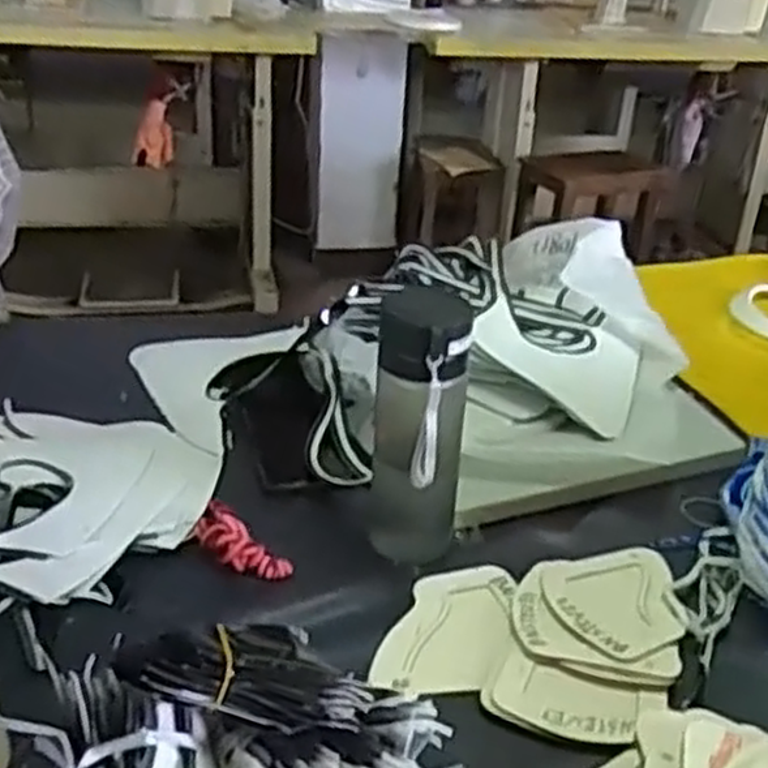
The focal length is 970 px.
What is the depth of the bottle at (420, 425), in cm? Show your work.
Edges: (430, 286), (404, 565)
Real span ≈ 20.6 cm
Apparent span = √((430 - 404)² + (565 - 286)²) = 280 px
Distance from the camera = focal length × real span / apparent span = 970 × 20.6 / 280 = 71.4 cm
